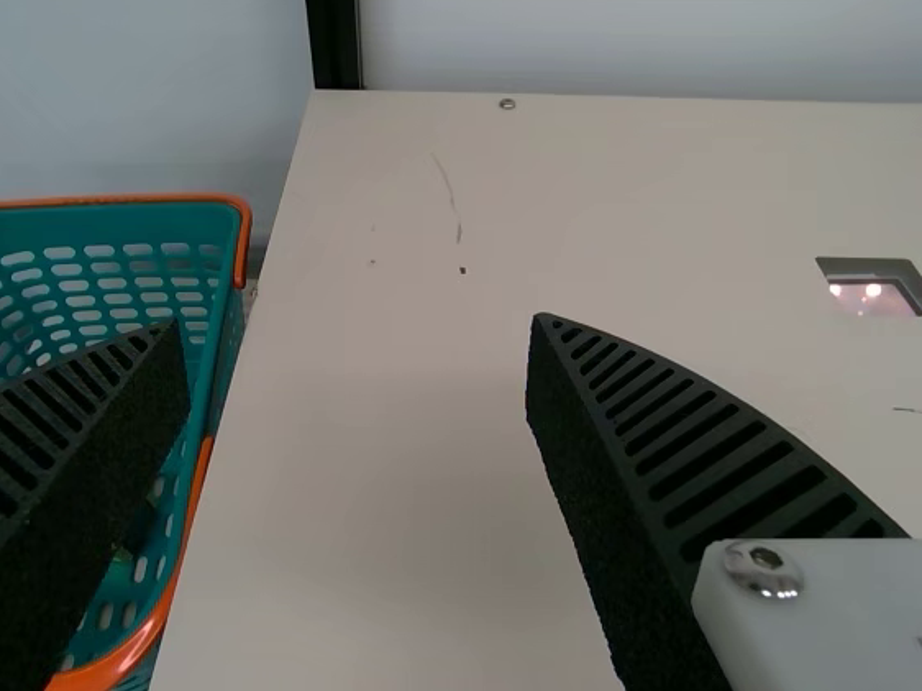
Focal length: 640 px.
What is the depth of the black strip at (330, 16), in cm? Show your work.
Actual size ~ 4.0 cm
Opposite edges: (307, 17), (356, 15)
Apparent size = sqrt((356 - 307)**2 + (17 - 15)**2) = 49 px
Depth = focal length * actual size / apparent size = 640 * 4.0 / 49 = 52.2 cm
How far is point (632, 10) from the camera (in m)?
0.547
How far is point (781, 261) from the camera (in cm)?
41.6
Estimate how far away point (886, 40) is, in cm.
56.0
